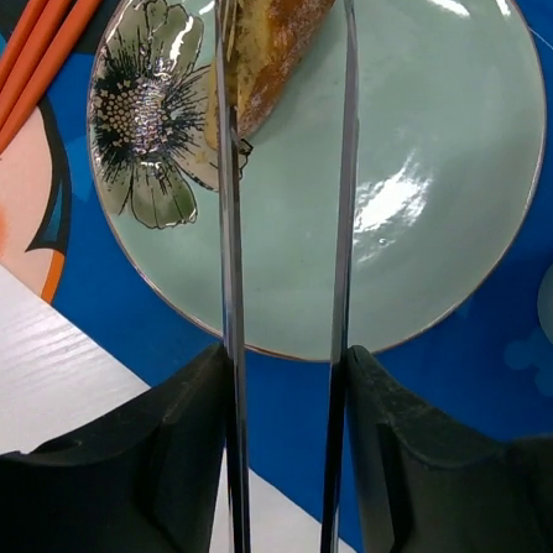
**Question:** In the direction the gripper is pointing, how far off is the pale-green flowered plate at x=441, y=214 in centimeters?
**Answer:** 8.5 centimeters

**Question:** fingertips to the crusty brown bread roll at x=280, y=47 under 8 centimeters?
**Answer:** no

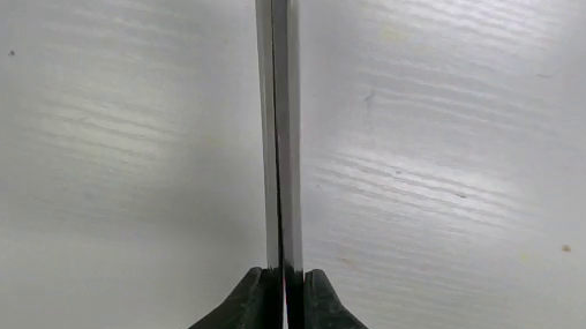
**Question:** In the direction the gripper is pointing, how far off is the metal strip at x=278, y=118 in centimeters?
**Answer:** 4.6 centimeters

